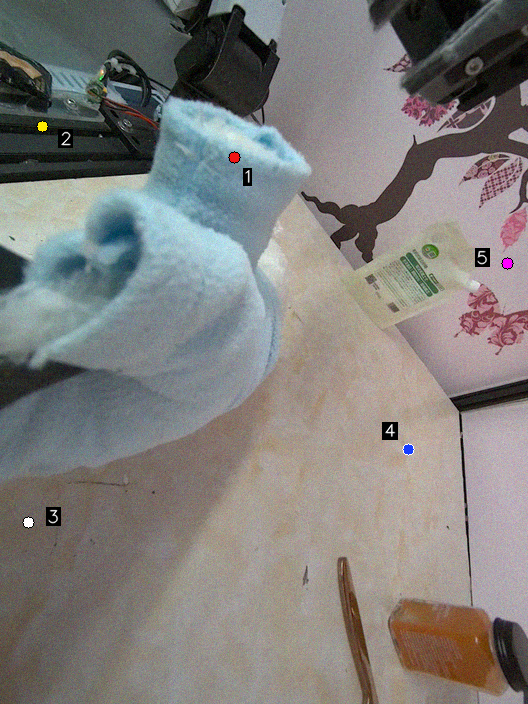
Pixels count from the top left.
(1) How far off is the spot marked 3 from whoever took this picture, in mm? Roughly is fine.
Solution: 182 mm
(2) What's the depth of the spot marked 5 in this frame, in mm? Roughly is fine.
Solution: 574 mm
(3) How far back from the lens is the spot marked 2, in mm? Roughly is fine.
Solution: 270 mm
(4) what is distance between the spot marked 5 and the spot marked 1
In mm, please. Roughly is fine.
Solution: 704 mm
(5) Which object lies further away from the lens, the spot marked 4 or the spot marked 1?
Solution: the spot marked 4
